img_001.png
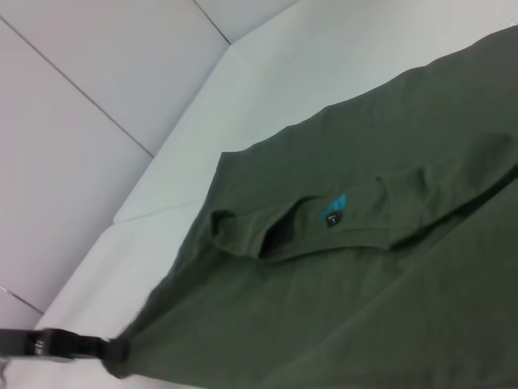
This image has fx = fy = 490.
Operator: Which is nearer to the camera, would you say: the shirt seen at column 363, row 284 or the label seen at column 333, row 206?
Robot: The shirt
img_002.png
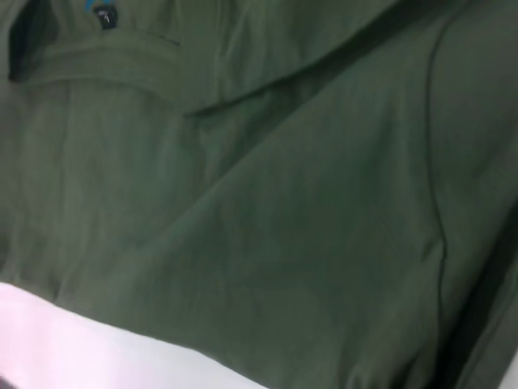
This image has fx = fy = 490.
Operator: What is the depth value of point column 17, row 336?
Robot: 38.2 centimetres
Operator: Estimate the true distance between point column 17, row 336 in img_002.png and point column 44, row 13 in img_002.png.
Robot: 24.3 centimetres
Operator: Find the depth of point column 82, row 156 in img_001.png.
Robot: 106.8 centimetres
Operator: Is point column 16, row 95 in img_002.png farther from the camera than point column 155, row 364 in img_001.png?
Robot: No
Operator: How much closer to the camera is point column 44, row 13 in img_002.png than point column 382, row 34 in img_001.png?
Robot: 36.4 centimetres
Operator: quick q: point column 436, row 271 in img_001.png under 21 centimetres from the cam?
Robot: No
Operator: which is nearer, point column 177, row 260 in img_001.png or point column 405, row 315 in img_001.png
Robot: Point column 405, row 315 in img_001.png
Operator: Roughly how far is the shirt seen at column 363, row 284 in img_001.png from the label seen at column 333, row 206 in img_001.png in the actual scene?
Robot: 11.5 centimetres
